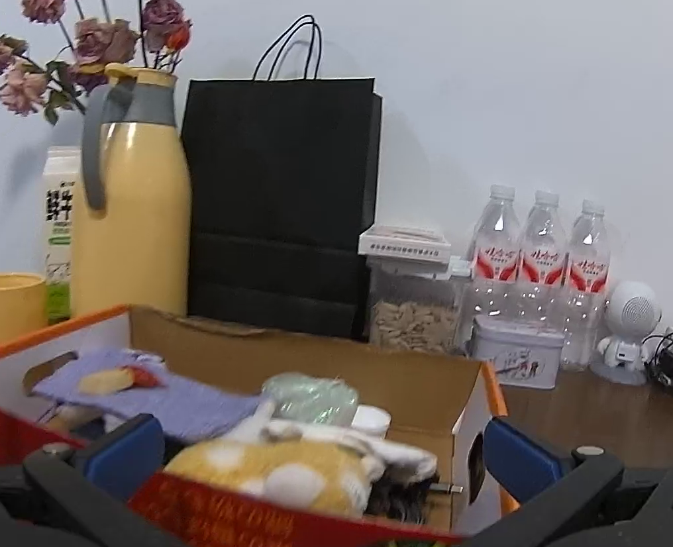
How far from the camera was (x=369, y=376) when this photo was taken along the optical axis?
1.281ft

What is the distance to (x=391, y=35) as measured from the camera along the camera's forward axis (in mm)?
631

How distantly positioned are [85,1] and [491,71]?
0.701 metres

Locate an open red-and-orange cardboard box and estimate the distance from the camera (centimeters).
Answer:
(218, 514), 17.7 centimeters

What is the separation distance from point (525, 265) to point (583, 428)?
0.233m

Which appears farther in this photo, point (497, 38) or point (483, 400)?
point (497, 38)

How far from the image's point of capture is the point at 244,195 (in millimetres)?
591

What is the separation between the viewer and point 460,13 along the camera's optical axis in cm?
60.8

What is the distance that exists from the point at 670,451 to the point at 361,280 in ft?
1.273

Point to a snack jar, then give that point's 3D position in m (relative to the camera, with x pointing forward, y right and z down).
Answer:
[414, 302], at (0.548, 0.087, 0.032)

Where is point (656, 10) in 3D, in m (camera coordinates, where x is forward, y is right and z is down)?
(0.542, 0.476, -0.399)

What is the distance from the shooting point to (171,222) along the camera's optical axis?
0.498 meters

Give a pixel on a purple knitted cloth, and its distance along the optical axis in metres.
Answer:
[179,401], 0.288 metres

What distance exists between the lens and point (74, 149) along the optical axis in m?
0.593

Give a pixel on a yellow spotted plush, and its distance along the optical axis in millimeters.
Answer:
(271,471), 197 millimeters

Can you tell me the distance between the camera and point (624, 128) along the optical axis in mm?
584

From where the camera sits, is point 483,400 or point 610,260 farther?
point 610,260

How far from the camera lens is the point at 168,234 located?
498mm

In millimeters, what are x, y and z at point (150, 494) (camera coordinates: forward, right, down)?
(183, -79, 93)

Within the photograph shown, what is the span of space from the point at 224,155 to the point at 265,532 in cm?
50.2

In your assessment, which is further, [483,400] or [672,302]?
[672,302]
